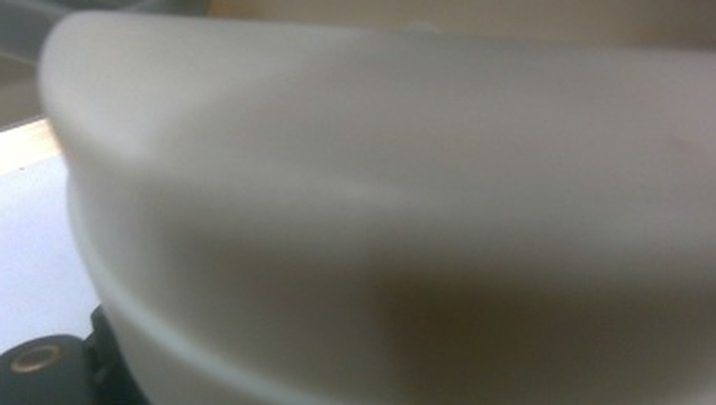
I need the depth offset of the spot at pixel (5, 103) relative to the spot at pixel (43, 332), please. Report lengths in mm.

In this image, the spot at pixel (5, 103) is behind the spot at pixel (43, 332) by roughly 1026 mm.

I need the depth offset of the spot at pixel (13, 189) relative to the spot at pixel (22, 320), please. Report lengths in mm.

In this image, the spot at pixel (13, 189) is behind the spot at pixel (22, 320) by roughly 62 mm.

I need the depth offset of the spot at pixel (3, 221) relative to the spot at pixel (13, 317), please. Report lengths in mm.

In this image, the spot at pixel (3, 221) is behind the spot at pixel (13, 317) by roughly 42 mm.

